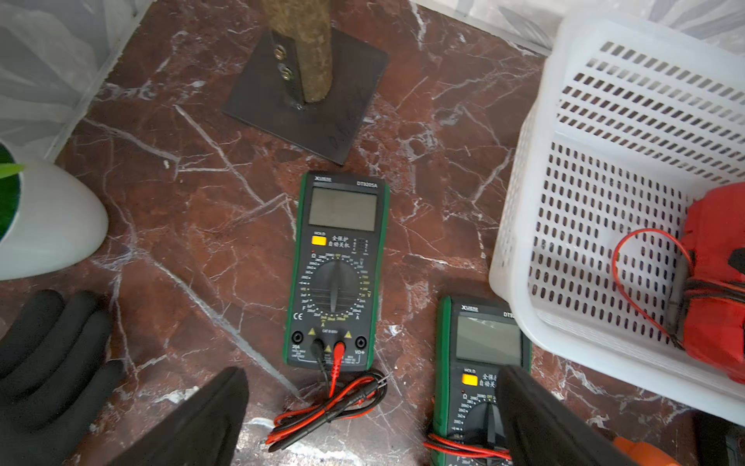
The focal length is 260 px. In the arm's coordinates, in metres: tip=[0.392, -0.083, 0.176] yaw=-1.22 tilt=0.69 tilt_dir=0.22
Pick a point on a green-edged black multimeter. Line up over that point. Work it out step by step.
Green-edged black multimeter: at (342, 206)
Where the gripper would land: (353, 327)
Error right in the picture ≈ -0.012 m
Error up in the picture ≈ 0.103 m
Picture right, in the arm's axes = (cos(yaw), sin(yaw)) = (cos(-1.22), sin(-1.22)) = (0.344, -0.939)
Picture up, in the arm's axes = (-sin(yaw), cos(yaw)) = (0.939, 0.344)
Move = error right × picture right + error up × picture up = -0.012 × (0.344, -0.939) + 0.103 × (0.939, 0.344) = (0.093, 0.047) m
Target = tip + move = (0.392, -0.083) + (0.093, 0.047) = (0.485, -0.036) m
Length of the move = √(0.093² + 0.047²) = 0.104 m
Lined up already (within 0.02 m)? 0.104 ≥ 0.02, so no
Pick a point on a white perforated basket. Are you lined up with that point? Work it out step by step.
White perforated basket: at (632, 134)
Where the gripper would land: (353, 327)
Error right in the picture ≈ 0.302 m
Error up in the picture ≈ 0.185 m
Picture right, in the arm's axes = (cos(yaw), sin(yaw)) = (cos(-1.22), sin(-1.22)) = (0.344, -0.939)
Picture up, in the arm's axes = (-sin(yaw), cos(yaw)) = (0.939, 0.344)
Move = error right × picture right + error up × picture up = 0.302 × (0.344, -0.939) + 0.185 × (0.939, 0.344) = (0.278, -0.220) m
Target = tip + move = (0.392, -0.083) + (0.278, -0.220) = (0.670, -0.303) m
Length of the move = √(0.278² + (-0.220)²) = 0.355 m
Lined up (within 0.02 m)? 0.355 ≥ 0.02, so no
